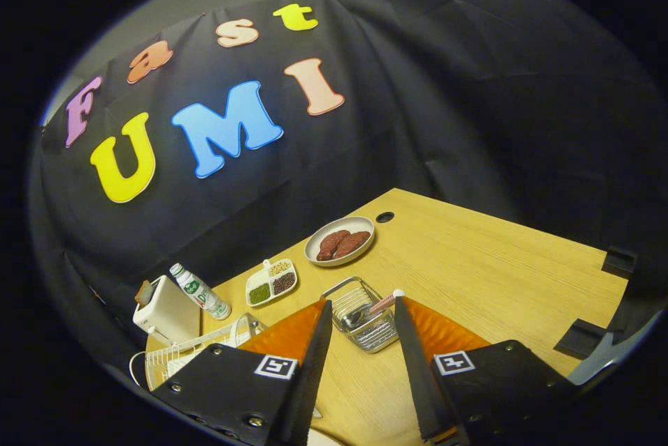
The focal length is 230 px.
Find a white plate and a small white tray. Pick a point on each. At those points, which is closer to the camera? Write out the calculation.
White plate: pixel (355, 224), depth ~ 62.0 cm
Small white tray: pixel (259, 278), depth ~ 55.6 cm
Depths: 55.6 < 62.0
Answer: small white tray
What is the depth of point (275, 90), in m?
0.711
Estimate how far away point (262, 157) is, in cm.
73.1
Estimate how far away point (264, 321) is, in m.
0.403
